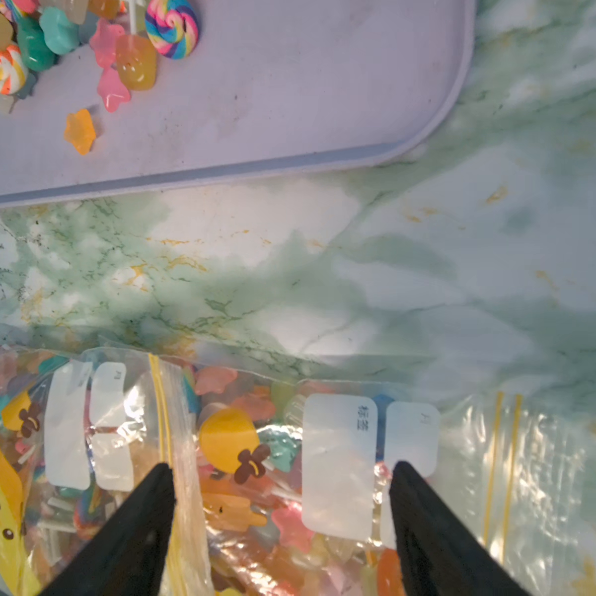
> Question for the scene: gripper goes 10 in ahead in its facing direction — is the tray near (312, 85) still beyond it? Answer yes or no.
no
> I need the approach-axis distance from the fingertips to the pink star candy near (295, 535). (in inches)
about 1.0 in
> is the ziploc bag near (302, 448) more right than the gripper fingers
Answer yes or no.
yes
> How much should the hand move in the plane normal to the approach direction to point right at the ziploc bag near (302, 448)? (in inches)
right by 0.5 in, down by 1.1 in
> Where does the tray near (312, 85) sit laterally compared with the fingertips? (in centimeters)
right by 1.6 cm
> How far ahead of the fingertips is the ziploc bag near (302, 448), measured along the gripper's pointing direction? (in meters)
about 0.033 m
